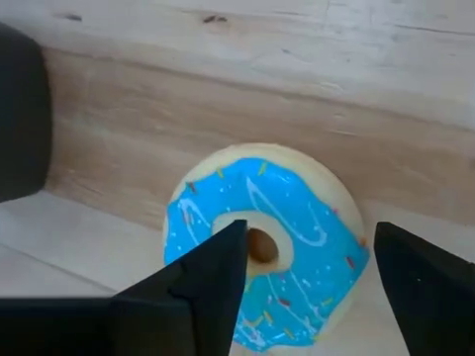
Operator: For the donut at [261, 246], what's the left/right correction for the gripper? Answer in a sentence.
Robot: In the left-right direction, the donut at [261, 246] is displaced from the claw by 0.7 in to the left.
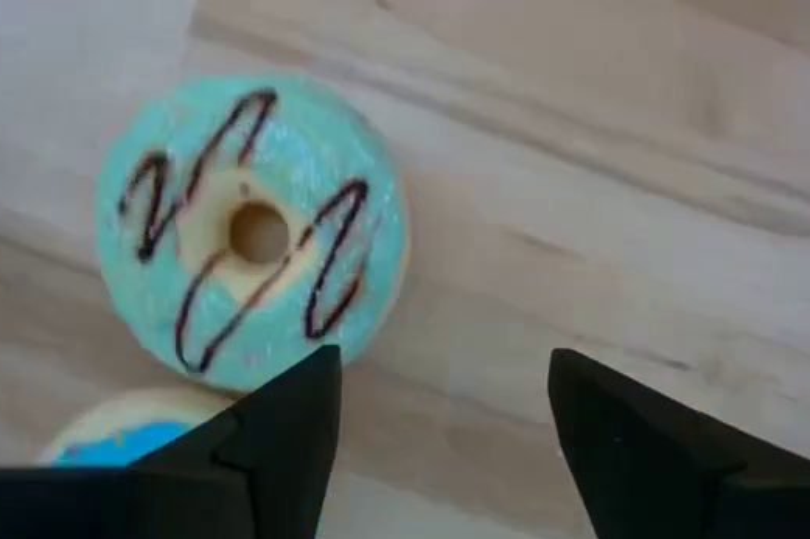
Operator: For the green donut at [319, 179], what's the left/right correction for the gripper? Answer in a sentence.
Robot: In the left-right direction, the green donut at [319, 179] is displaced from the claw by 1.2 in to the left.
